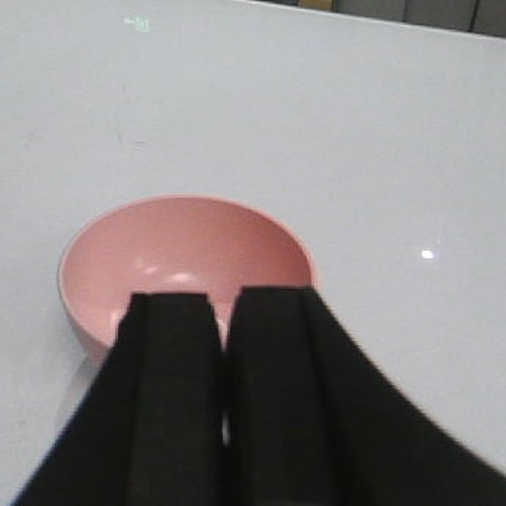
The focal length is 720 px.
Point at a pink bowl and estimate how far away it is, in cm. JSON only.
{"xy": [170, 244], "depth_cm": 43.7}
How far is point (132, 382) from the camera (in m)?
0.091
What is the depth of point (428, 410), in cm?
38.2
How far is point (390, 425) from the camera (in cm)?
8.0
